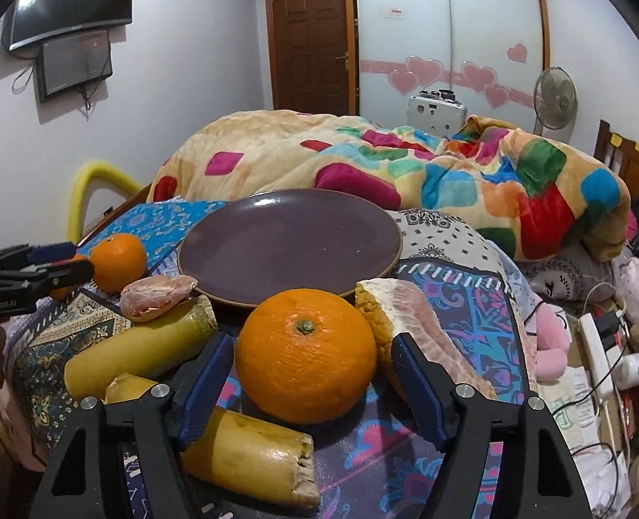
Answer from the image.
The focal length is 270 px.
Prompt: Please determine how far apart the peeled pomelo segment seen at column 158, row 294 and the dark purple plate seen at column 290, row 244 are. (in mm) Say it as you would aloud.
Response: one hundred thirty-three millimetres

Prompt: Now determine: the dark purple plate seen at column 290, row 244 or the peeled pomelo segment seen at column 158, row 294, which is farther from the camera?
Response: the dark purple plate

Prompt: depth from camera for the surface at column 407, row 352
(in mm) Say it as you would aloud.
Response: ninety-one millimetres

Prompt: camera distance: the surface at column 426, row 394 less than the surface at column 193, row 90?
Response: yep

Prompt: Compute the depth of the surface at column 515, row 132 in camera coordinates. (in mm) Say it as you would aloud.
Response: five hundred twenty-two millimetres

Prompt: Which one is closer to the lens, the surface at column 514, row 390 or the surface at column 151, row 93, in this image?
Response: the surface at column 514, row 390

Prompt: I want to know how far the surface at column 125, row 265 is from the camera. (in mm) Say it as you would aloud.
Response: one hundred eighty-nine millimetres

Prompt: Estimate the real-world distance between the surface at column 125, row 265 and the surface at column 514, row 390. (in mm) Say it as you would aloud.
Response: three hundred eight millimetres

